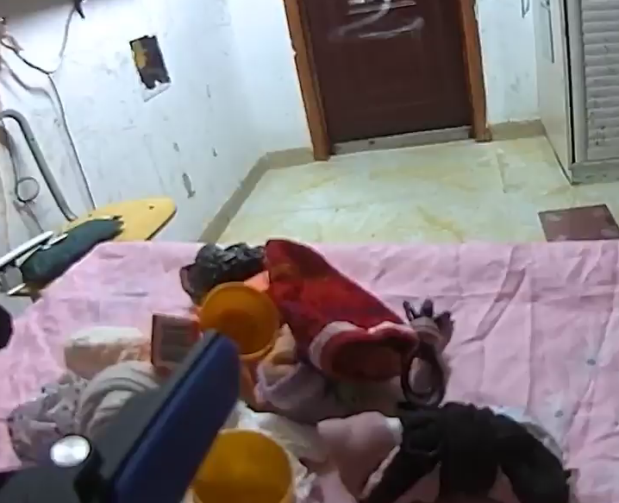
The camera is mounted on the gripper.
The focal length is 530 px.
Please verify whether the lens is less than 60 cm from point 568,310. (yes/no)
yes
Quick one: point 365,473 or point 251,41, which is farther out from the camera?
For point 251,41 versus point 365,473, the deeper object is point 251,41.
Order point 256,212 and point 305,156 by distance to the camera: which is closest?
Of point 256,212 and point 305,156, the lower depth value goes to point 256,212.
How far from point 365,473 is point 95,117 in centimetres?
distance from point 95,117 to point 365,473 is roughly 158 cm
